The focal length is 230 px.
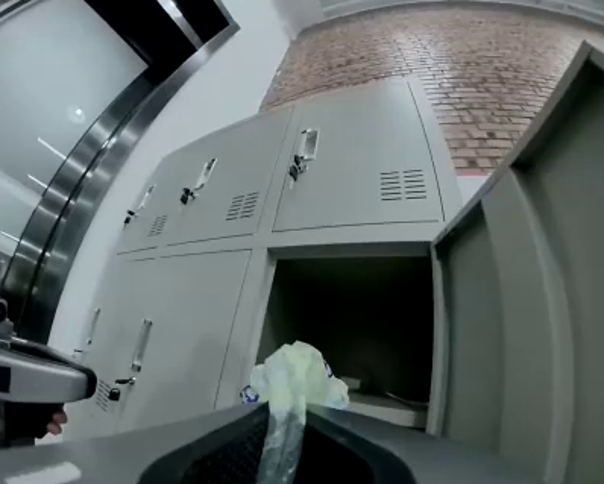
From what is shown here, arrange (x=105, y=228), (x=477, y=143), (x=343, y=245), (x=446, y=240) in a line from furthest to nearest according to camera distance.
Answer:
(x=477, y=143) → (x=105, y=228) → (x=343, y=245) → (x=446, y=240)

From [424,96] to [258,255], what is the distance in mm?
487

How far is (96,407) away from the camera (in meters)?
0.328

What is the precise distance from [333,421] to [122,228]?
34.69 inches

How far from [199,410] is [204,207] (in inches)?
16.45

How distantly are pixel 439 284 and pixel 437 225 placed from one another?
8.6 centimetres

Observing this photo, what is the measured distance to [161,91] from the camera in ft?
2.832

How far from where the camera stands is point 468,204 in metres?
0.212

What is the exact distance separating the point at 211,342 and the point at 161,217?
0.419 m

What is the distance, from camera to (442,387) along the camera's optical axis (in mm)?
188

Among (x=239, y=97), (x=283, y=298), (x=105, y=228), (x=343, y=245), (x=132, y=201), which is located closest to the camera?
(x=343, y=245)

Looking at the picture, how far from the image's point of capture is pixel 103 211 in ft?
2.052

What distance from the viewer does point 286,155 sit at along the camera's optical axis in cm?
48.9

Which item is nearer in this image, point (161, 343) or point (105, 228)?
point (161, 343)

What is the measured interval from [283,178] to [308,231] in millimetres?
149

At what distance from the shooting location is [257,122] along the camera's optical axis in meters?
0.632

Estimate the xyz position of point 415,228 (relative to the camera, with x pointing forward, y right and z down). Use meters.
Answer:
(0.300, 0.153, -0.022)

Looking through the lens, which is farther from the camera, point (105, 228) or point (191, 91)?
point (191, 91)

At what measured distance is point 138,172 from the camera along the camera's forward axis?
761 mm

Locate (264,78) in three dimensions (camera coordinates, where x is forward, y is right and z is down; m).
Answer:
(1.742, -0.286, -1.356)

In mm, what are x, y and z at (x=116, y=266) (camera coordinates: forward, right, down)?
(564, -549, 49)

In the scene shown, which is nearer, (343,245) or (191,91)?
(343,245)

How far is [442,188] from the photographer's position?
12.47 inches
